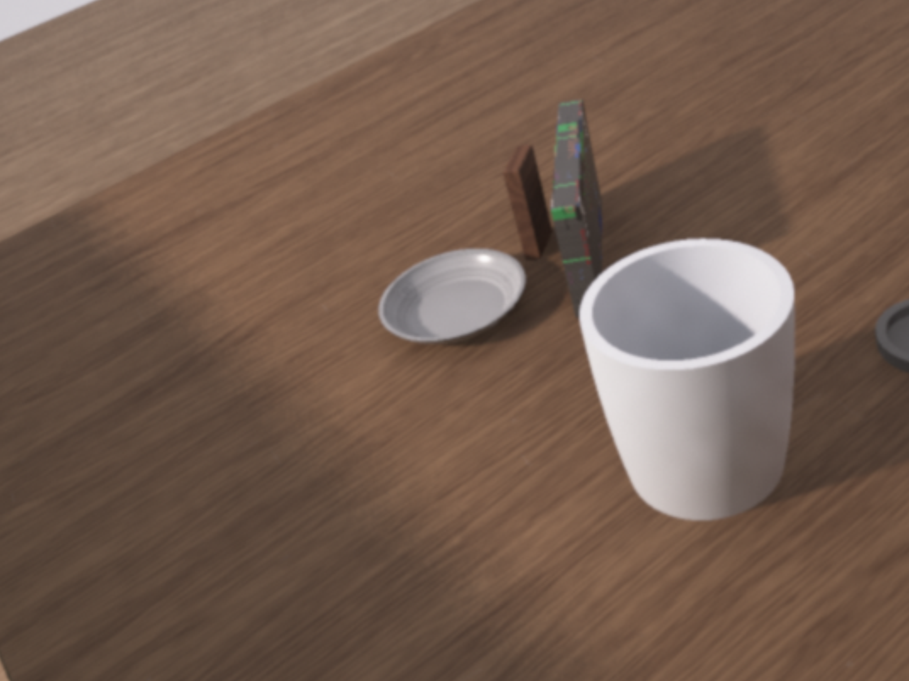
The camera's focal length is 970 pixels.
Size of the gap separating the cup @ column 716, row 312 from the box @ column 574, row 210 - 91 mm
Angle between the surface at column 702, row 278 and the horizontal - 89°
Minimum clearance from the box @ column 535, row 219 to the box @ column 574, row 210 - 17 mm
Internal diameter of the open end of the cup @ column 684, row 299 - 76 mm
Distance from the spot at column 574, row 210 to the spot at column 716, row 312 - 111 mm
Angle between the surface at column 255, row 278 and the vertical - 90°
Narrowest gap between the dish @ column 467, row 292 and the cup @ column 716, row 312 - 117 mm
